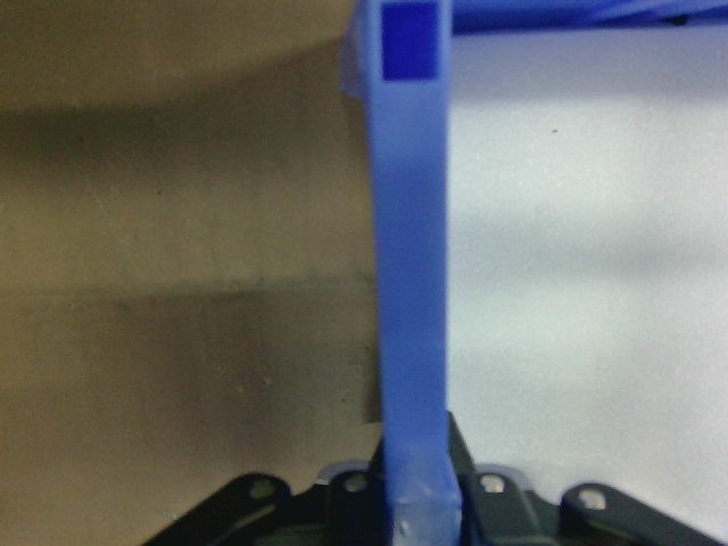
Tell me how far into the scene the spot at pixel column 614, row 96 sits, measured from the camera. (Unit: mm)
202 millimetres
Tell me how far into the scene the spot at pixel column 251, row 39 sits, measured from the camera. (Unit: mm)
193 millimetres
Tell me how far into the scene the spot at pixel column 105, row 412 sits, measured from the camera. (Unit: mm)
240 millimetres
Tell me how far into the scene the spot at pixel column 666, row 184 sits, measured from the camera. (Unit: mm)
213 millimetres
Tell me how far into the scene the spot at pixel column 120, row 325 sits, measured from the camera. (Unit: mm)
227 millimetres
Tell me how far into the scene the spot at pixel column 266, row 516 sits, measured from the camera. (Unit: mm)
104 millimetres
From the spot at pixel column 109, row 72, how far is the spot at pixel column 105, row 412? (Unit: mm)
147 millimetres
